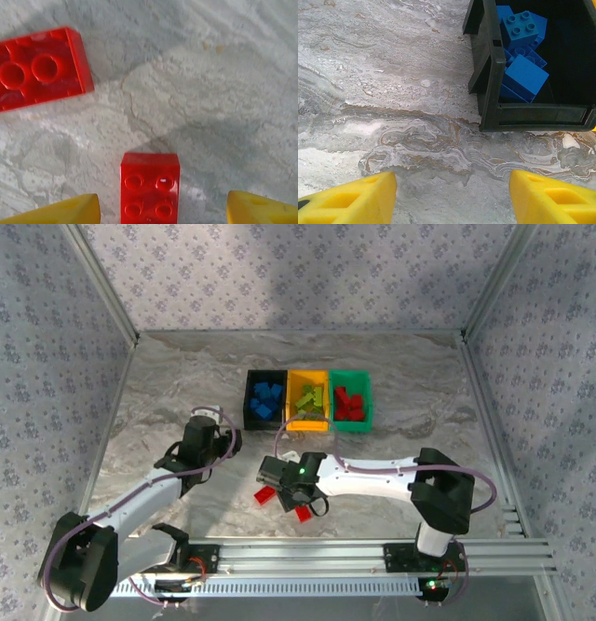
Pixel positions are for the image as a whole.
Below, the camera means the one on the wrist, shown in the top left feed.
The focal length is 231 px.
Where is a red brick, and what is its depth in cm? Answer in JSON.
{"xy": [149, 204], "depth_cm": 12.0}
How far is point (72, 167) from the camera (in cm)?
13.9
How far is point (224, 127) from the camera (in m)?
0.137
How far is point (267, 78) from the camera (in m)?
0.133
